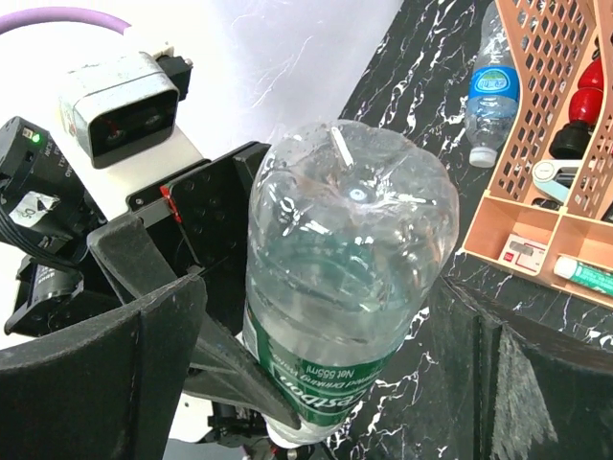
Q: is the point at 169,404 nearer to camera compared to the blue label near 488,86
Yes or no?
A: Yes.
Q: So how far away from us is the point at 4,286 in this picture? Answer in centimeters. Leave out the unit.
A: 68.6
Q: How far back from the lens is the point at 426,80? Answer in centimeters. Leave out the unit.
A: 65.3
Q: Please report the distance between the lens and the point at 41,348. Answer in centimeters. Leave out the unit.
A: 8.4
